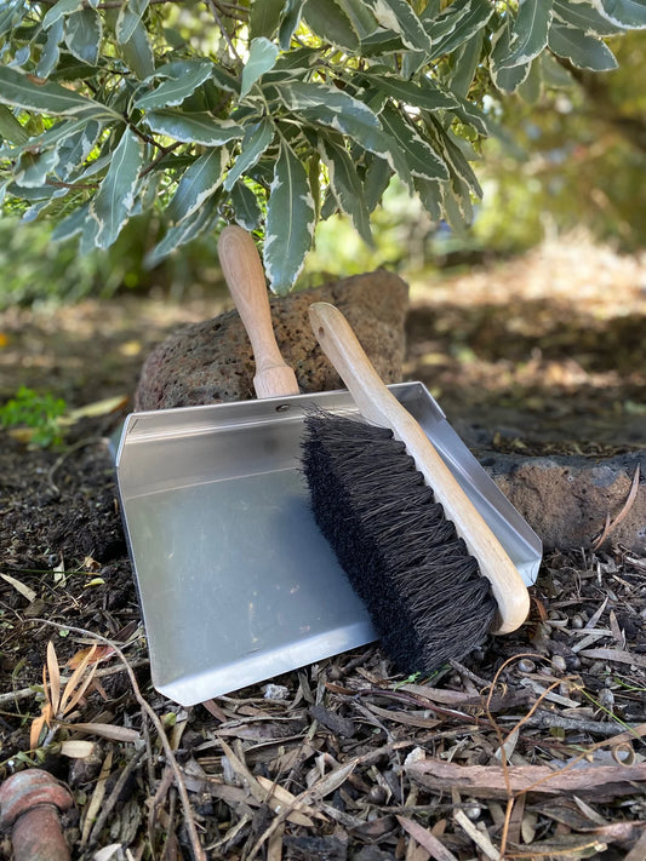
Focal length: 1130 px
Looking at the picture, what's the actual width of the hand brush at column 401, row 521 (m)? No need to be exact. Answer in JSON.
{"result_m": 0.09}

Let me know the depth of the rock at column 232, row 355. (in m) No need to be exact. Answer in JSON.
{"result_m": 0.91}

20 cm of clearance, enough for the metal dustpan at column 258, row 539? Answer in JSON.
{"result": false}

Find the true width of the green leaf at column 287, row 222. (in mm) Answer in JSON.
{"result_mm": 32}

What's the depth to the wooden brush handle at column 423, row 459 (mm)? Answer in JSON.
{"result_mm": 772}

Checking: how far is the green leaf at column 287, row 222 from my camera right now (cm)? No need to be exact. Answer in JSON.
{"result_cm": 77}

